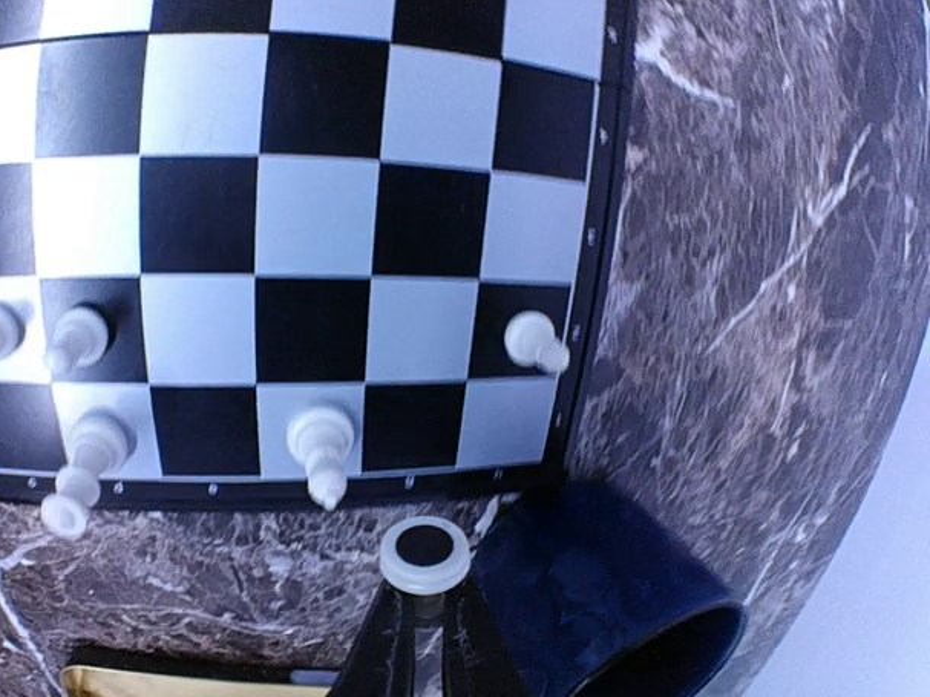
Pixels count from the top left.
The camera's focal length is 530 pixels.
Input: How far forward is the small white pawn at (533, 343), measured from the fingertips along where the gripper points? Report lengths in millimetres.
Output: 76 millimetres
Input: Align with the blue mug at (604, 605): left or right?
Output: Right
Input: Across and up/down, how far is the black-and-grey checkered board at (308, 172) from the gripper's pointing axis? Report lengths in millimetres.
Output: Left 31 millimetres / up 68 millimetres
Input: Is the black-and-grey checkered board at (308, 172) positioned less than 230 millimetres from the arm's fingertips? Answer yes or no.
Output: Yes
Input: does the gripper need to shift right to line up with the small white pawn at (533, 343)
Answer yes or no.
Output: Yes
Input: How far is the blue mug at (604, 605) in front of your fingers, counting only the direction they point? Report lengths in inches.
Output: 1.1 inches
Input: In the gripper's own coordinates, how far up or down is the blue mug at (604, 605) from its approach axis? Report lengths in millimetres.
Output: Down 51 millimetres
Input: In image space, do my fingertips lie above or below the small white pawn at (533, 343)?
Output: Below
